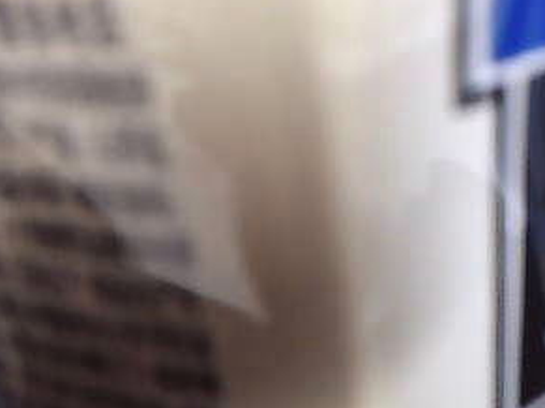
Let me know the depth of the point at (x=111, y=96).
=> 0.052 metres
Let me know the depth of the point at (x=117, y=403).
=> 0.063 metres
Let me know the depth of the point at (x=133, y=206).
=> 0.054 metres
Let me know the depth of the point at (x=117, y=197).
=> 0.054 metres
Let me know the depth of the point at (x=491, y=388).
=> 0.059 metres
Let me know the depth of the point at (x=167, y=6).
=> 0.048 metres
